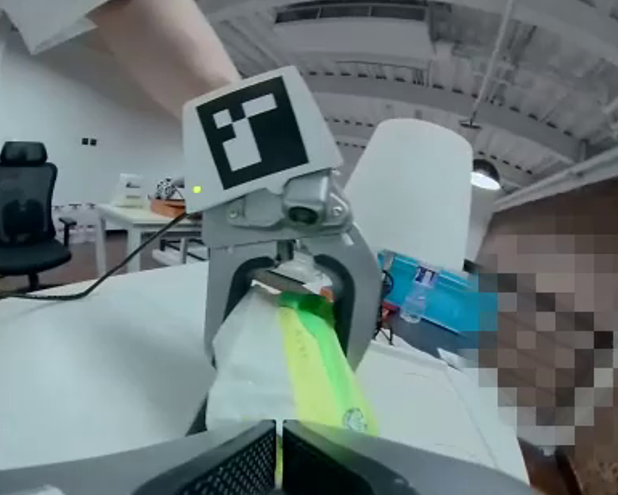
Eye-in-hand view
How far is the spot at (426, 118) from where the picture was taken? Answer in a sentence. The distance between the lens and the spot at (426, 118) is 148.1 inches.
Camera distance of the spot at (329, 307)? Answer in a sentence. The spot at (329, 307) sits 7.0 inches from the camera.
Length of the straight line joining the spot at (426, 118) and the spot at (138, 132)? Answer in a sentence. The distance separating the spot at (426, 118) and the spot at (138, 132) is roughly 171.7 inches.
By how much does the camera's distance to the spot at (154, 413) exceed its distance to the spot at (328, 336)? Answer in a sentence. Relative to the spot at (328, 336), the spot at (154, 413) is further back by 0.9 inches.
Give the 3D distance separating the spot at (100, 312) and the spot at (328, 336). Answer in a sentence. distance from the spot at (100, 312) to the spot at (328, 336) is roughly 14.7 inches
Does the spot at (100, 312) or the spot at (138, 132) sit farther from the camera? Answer in a sentence. In terms of distance to the camera, between the spot at (100, 312) and the spot at (138, 132) the larger belongs to the spot at (138, 132).
Give me the direct distance from the spot at (389, 389) to the spot at (154, 413). Answer in a sentence. The real-world distance between the spot at (389, 389) and the spot at (154, 413) is approximately 9.6 inches.
